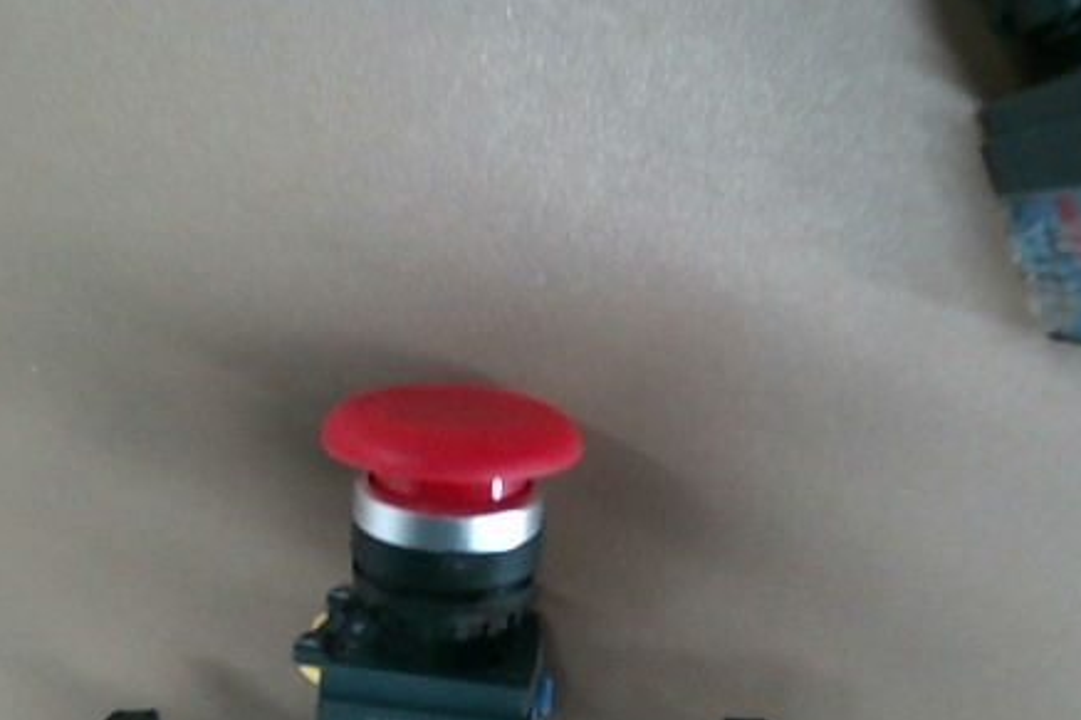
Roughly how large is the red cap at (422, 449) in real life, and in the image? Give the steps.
Physical span ~ 3.7 cm
Opposite edges: (327, 449), (580, 449)
Span in pixels = 580 - 327 = 253 px
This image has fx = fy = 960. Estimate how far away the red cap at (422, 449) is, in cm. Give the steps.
Depth = focal length * physical span / span in pixels = 960 * 3.7 / 253 = 14.0 cm
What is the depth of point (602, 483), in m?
0.164
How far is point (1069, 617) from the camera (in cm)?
16.1
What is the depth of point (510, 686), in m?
0.142
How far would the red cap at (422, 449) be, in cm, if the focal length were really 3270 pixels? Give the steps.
Depth = focal length * physical span / span in pixels = 3270 * 3.7 / 253 = 47.8 cm
